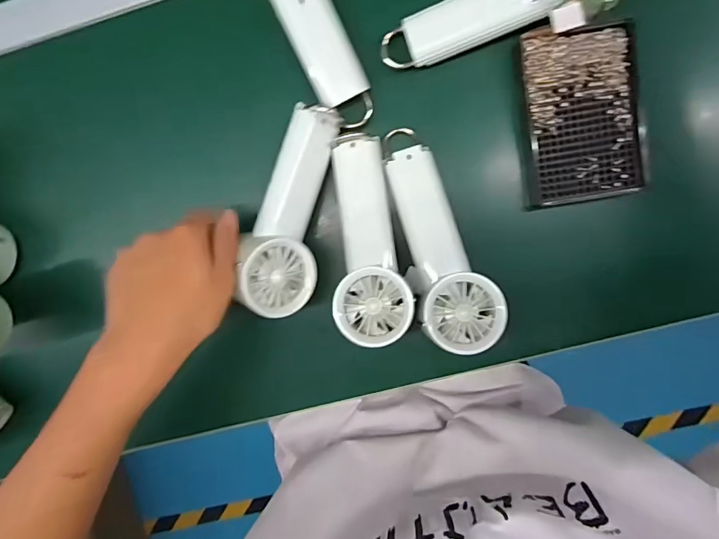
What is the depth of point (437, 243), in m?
0.360
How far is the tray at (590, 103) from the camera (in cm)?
37.8
